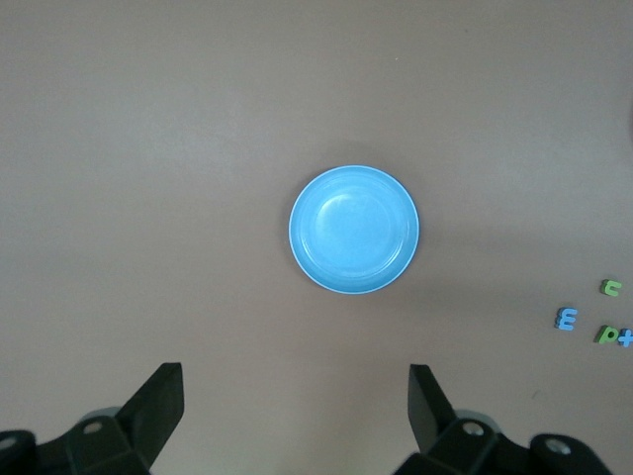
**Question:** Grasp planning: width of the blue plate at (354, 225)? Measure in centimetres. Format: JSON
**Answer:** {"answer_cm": 20.0}

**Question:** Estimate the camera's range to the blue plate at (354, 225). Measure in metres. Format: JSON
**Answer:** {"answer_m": 0.608}

